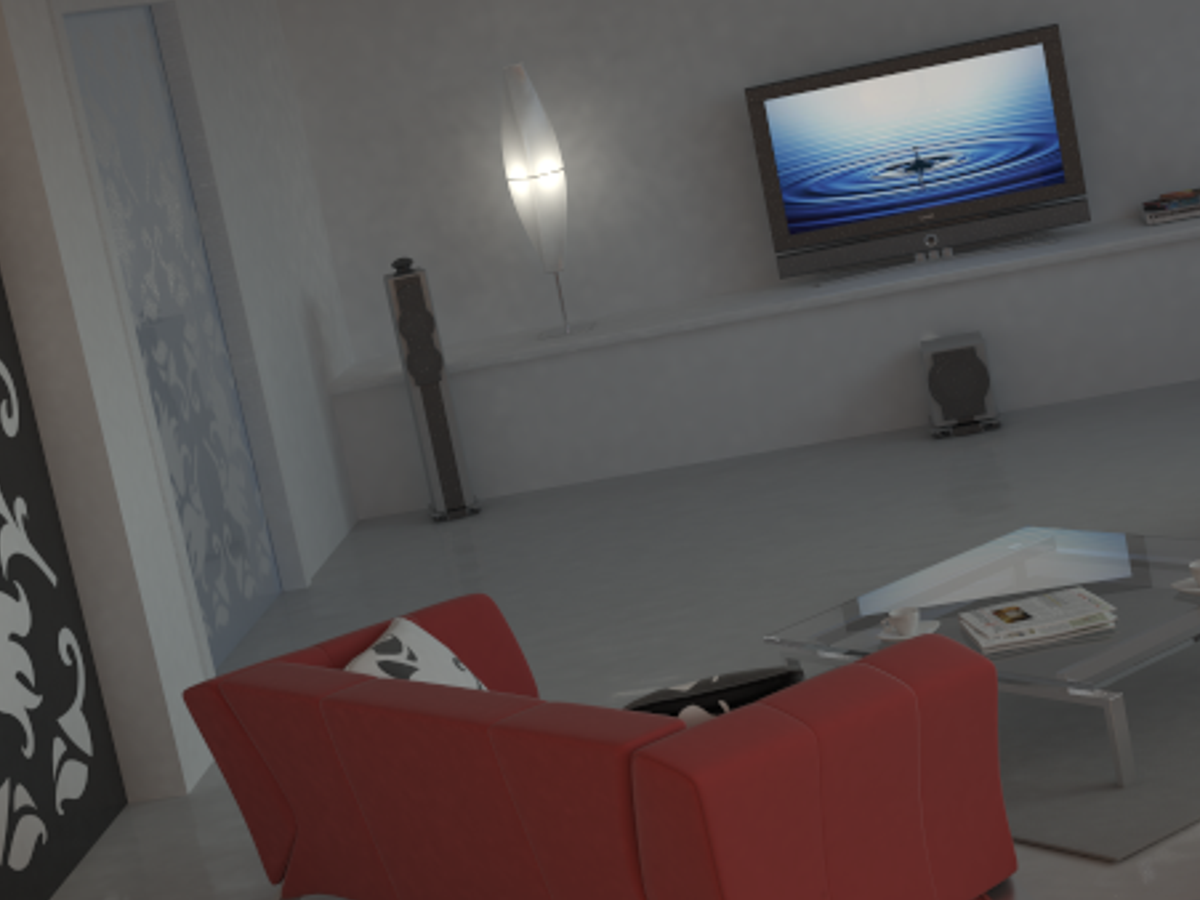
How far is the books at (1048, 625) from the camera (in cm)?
622.5
